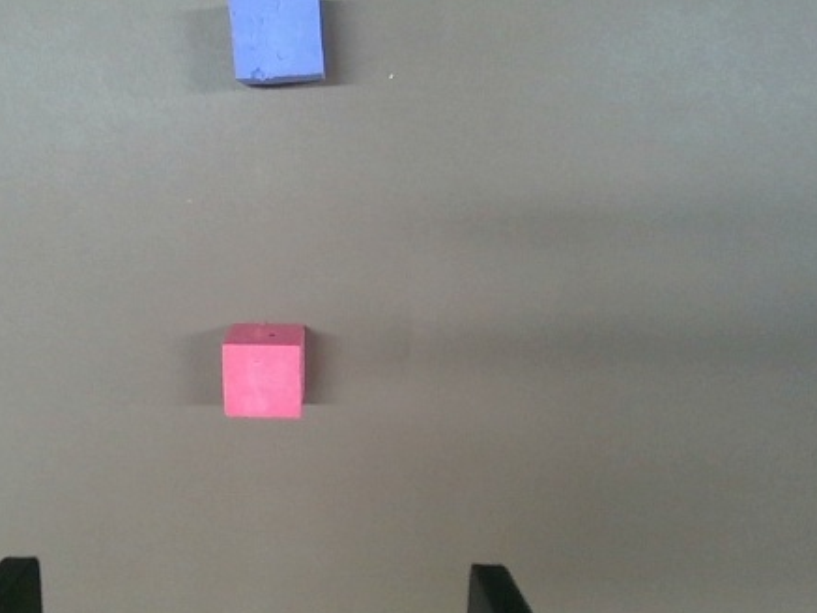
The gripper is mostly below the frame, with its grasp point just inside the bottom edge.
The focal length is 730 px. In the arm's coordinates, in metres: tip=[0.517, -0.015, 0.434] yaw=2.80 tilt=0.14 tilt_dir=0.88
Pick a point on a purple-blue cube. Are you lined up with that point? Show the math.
Purple-blue cube: at (277, 15)
Spot straight below the gripper: (315, 288)
Offset right in the image ~ -0.021 m
Offset up in the image ~ 0.197 m
Image right, in the arm's axes = (cos(yaw), sin(yaw)) = (cos(2.80), sin(2.80)) = (-0.942, 0.335)
Image up, in the arm's axes = (-sin(yaw), cos(yaw)) = (-0.335, -0.942)
Move = offset right * image right + offset up * image up = -0.021 * (-0.942, 0.335) + 0.197 * (-0.335, -0.942) = (-0.046, -0.193) m
Goal = tip + move = (0.517, -0.015) + (-0.046, -0.193) = (0.471, -0.208) m
Distance to move = sqrt((-0.046)**2 + (-0.193)**2) = 0.198 m
Lined up (within 0.02 m)? 0.198 >= 0.02, so no
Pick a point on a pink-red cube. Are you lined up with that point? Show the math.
Pink-red cube: at (260, 352)
Spot straight below the gripper: (315, 288)
Offset right in the image ~ -0.040 m
Offset up in the image ~ -0.039 m
Image right, in the arm's axes = (cos(yaw), sin(yaw)) = (cos(2.80), sin(2.80)) = (-0.942, 0.335)
Image up, in the arm's axes = (-sin(yaw), cos(yaw)) = (-0.335, -0.942)
Move = offset right * image right + offset up * image up = -0.040 * (-0.942, 0.335) + (-0.039) * (-0.335, -0.942) = (0.051, 0.023) m
Goal = tip + move = (0.517, -0.015) + (0.051, 0.023) = (0.568, 0.008) m
Distance to move = sqrt(0.051**2 + 0.023**2) = 0.056 m
Lined up (within 0.02 m)? 0.056 >= 0.02, so no
